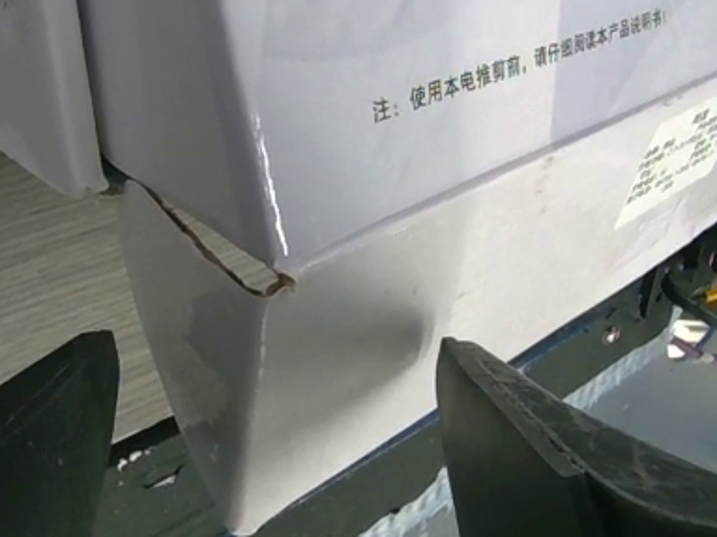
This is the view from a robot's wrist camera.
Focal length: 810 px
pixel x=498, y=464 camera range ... 11 centimeters
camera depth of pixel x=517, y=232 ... 16 centimeters
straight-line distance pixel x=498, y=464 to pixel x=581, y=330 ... 36 centimeters
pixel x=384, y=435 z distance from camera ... 16 centimeters
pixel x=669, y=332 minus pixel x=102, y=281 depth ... 32 centimeters
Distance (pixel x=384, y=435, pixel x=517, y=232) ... 5 centimeters
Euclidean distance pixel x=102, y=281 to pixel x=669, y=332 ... 42 centimeters
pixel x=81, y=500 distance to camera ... 12 centimeters
